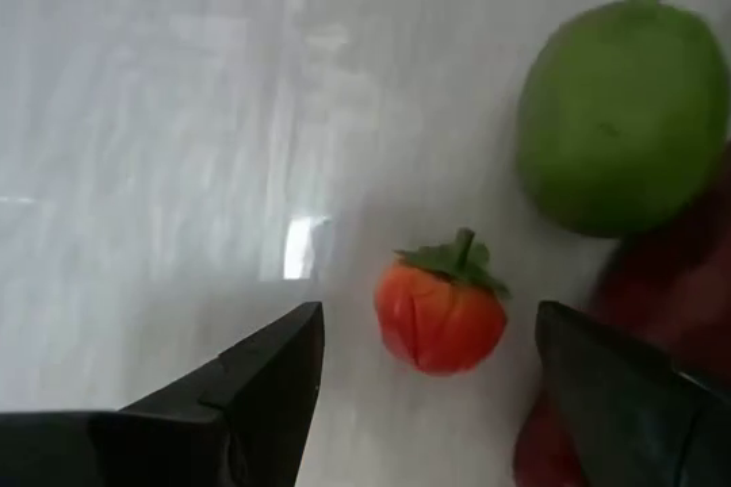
Relative to the end effector, the green fruit seen at (624, 115) falls on the right.
Seen from the camera, the green fruit seen at (624, 115) lies at a depth of 8.6 cm.
Aligning the claw with the small tomato seen at (441, 315) in the end effector's frame takes 0.1 cm to the right and 0.9 cm up.
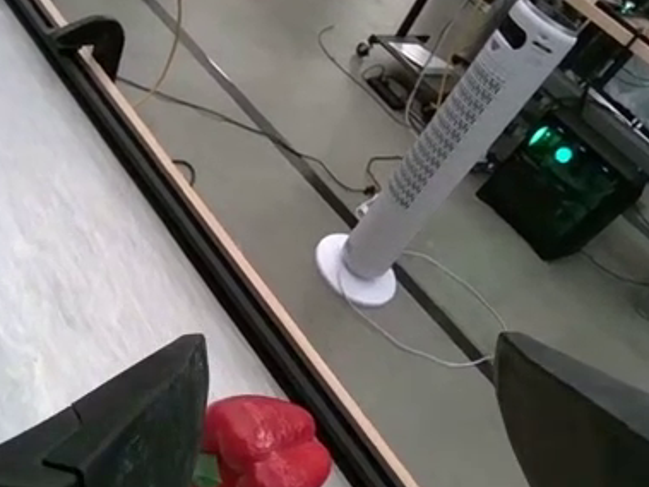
Relative to the end effector, the red pepper seen at (256, 465) falls on the left.
Seen from the camera, the red pepper seen at (256, 465) lies at a depth of 27.8 cm.
